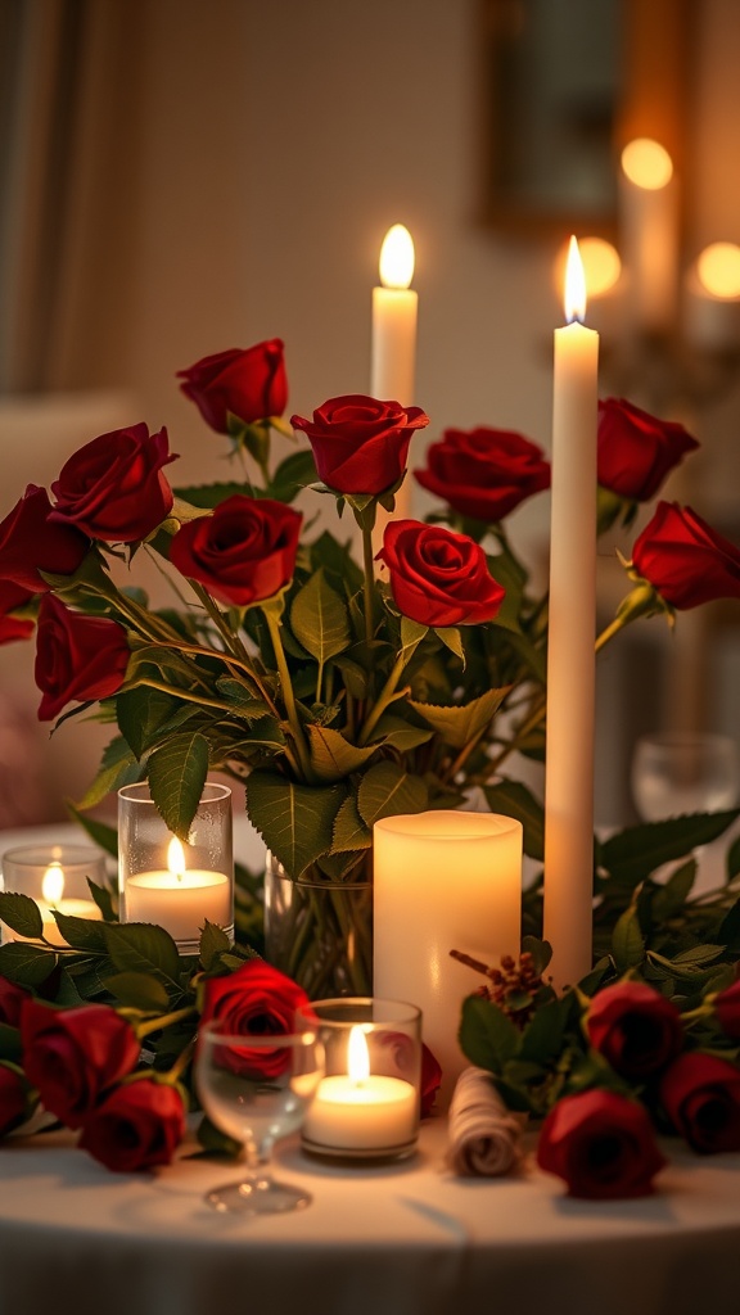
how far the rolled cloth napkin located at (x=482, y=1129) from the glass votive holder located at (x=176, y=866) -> 10.2 inches
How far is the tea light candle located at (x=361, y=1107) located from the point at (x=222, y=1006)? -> 3.1 inches
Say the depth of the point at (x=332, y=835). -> 50.4 inches
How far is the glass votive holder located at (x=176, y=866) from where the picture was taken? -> 52.6 inches
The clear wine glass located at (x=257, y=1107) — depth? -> 44.0 inches
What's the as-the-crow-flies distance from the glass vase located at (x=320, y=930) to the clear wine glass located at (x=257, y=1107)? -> 8.9 inches
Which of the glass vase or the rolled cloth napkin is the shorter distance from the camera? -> The rolled cloth napkin
